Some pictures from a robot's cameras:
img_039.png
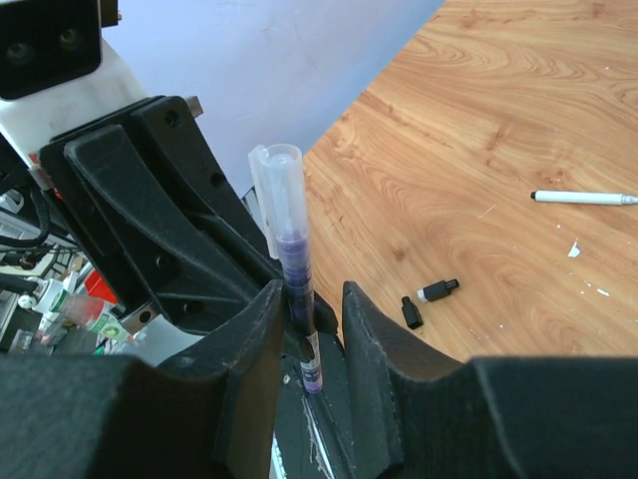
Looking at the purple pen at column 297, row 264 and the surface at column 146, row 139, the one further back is the surface at column 146, row 139.
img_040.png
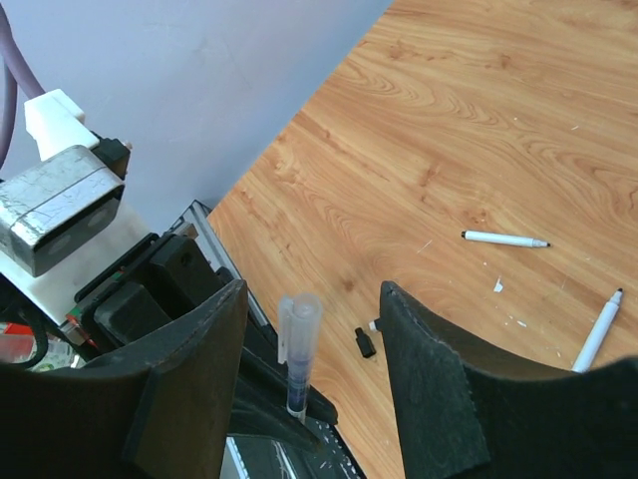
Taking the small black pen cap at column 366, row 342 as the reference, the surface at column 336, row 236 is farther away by 10.4 centimetres.
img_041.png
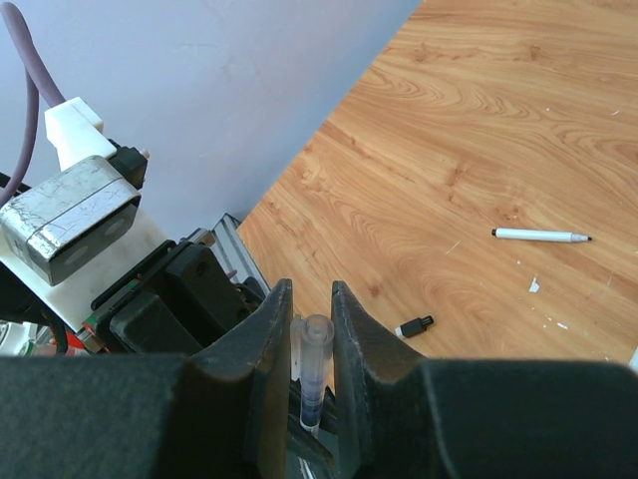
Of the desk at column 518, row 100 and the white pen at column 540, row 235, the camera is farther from the desk.
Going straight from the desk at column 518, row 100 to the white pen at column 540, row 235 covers 18.7 centimetres.
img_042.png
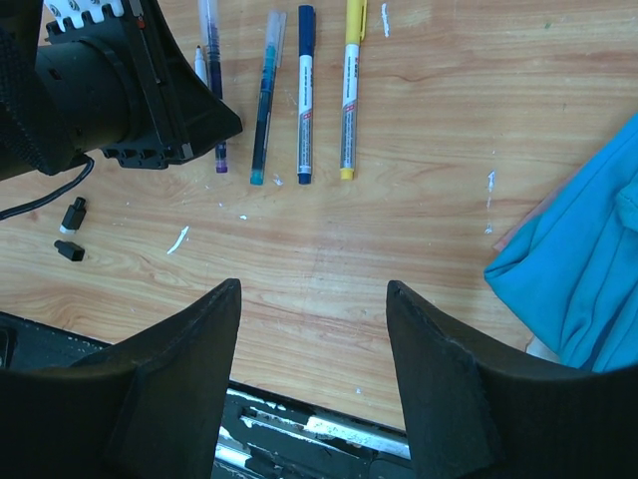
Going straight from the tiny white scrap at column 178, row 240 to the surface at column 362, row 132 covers 18.9 centimetres.
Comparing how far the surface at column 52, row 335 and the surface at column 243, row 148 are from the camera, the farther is the surface at column 52, row 335.
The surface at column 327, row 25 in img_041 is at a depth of 69.0 centimetres.
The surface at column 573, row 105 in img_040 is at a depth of 42.0 centimetres.
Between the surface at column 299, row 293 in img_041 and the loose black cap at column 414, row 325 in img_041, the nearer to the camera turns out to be the loose black cap at column 414, row 325 in img_041.
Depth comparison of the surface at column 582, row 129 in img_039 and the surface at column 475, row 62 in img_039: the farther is the surface at column 475, row 62 in img_039.
